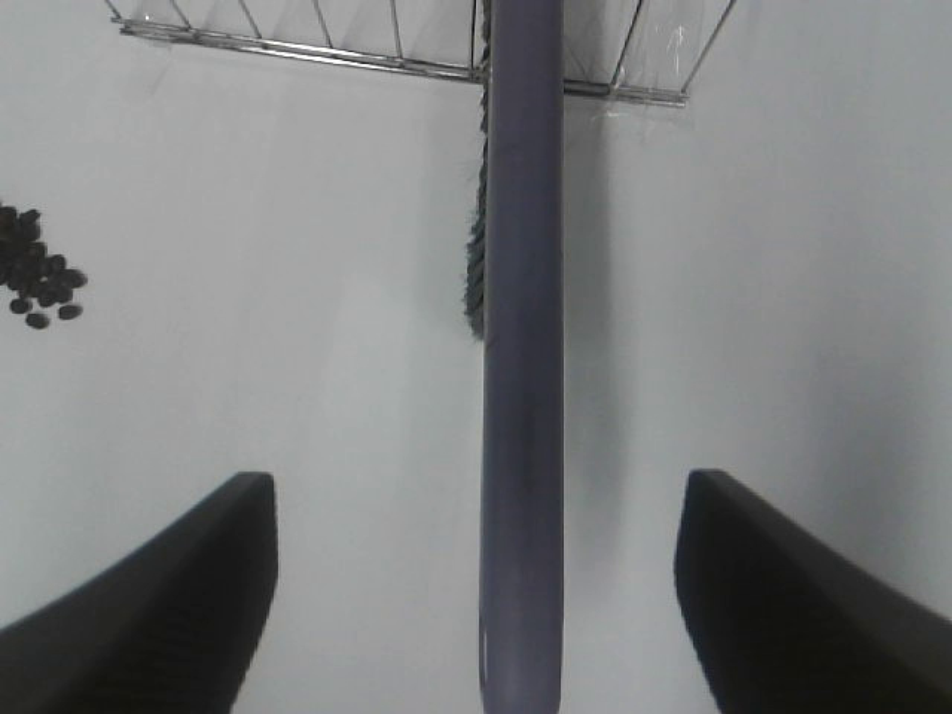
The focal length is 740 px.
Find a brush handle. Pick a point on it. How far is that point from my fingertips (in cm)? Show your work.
Where the fingertips would meet: pixel (477, 524), depth ≈ 12.0 cm
Brush handle: pixel (521, 448), depth ≈ 24.5 cm
Forward = object depth - fingertip depth = 24.5 - 12.0 = 12.5 cm
Right of the fingertips ≈ 1.5 cm
Down from the fingertips ≈ 0.7 cm
Total distance = √(forward² + right² + down²) = √(12.5² + 1.5² + 0.7²) = 12.6 cm
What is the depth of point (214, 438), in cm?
38.3
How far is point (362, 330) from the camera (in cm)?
38.6
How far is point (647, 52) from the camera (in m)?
0.40
